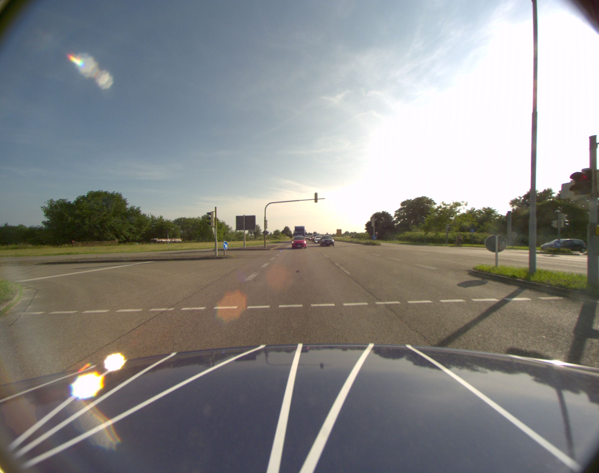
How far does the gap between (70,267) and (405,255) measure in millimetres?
22430

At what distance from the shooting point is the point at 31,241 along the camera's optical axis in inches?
1901

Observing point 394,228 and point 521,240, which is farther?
point 394,228

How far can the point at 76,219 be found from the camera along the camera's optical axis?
5296cm

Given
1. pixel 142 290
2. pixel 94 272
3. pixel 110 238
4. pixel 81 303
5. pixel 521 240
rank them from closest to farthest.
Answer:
pixel 81 303 → pixel 142 290 → pixel 94 272 → pixel 521 240 → pixel 110 238

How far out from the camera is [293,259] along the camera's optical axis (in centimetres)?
1424

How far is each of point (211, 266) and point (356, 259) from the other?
8.83 metres

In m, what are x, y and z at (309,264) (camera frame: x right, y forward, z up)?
(0.49, 11.72, -1.44)

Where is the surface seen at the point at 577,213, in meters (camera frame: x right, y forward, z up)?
(55.79, 42.45, 5.17)

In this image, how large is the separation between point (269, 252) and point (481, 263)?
16.2 meters

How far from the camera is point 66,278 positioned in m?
9.50

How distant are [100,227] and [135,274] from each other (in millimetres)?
62911

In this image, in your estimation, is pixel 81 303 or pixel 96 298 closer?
pixel 81 303

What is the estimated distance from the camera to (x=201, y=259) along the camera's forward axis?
49.2 ft

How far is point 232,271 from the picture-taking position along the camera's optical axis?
33.5 ft

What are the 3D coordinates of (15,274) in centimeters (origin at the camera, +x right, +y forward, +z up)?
(-1558, 1149, -194)

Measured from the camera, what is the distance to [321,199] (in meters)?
24.4

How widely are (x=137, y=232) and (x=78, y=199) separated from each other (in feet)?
60.1

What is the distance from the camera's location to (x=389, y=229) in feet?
256

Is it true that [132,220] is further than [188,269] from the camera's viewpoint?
Yes

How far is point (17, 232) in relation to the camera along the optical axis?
158ft

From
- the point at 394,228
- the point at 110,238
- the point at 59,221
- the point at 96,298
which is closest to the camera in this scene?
the point at 96,298

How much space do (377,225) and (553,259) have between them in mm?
64938
